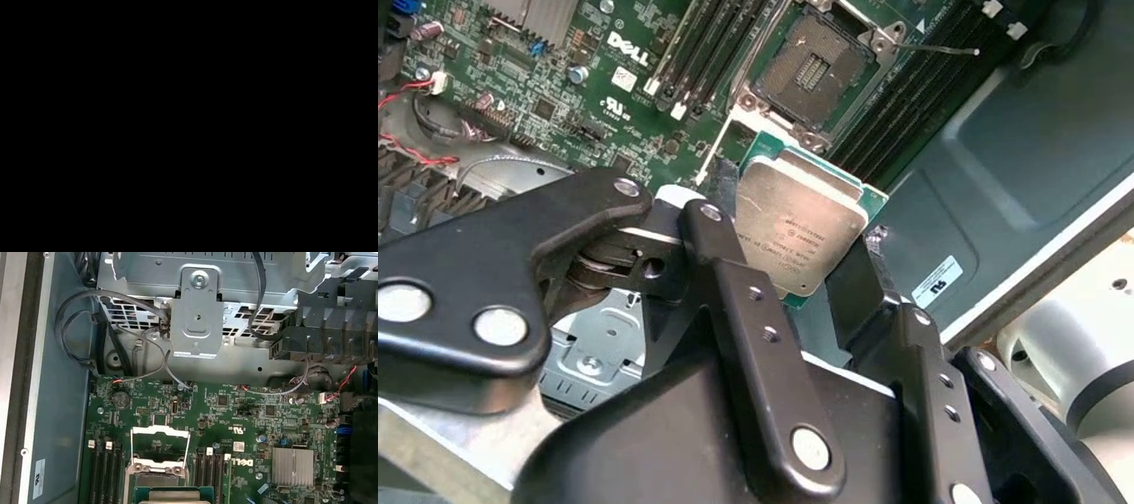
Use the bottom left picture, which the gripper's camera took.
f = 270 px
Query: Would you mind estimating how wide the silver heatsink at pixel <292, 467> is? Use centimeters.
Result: 4.7cm
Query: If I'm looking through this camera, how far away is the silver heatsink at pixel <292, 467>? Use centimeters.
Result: 31.1cm
